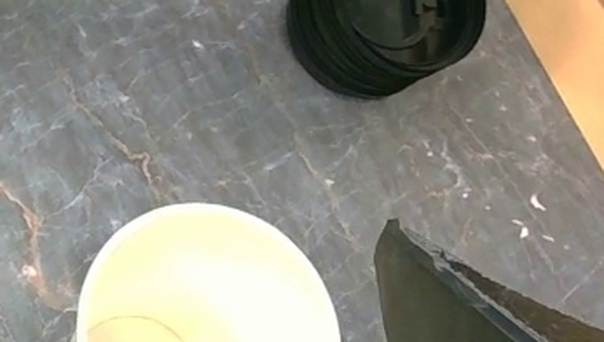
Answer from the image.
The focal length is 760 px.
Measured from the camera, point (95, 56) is 39 cm away.
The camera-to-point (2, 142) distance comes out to 35 cm.
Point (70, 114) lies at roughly 37 cm from the camera.
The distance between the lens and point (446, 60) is 42 cm.
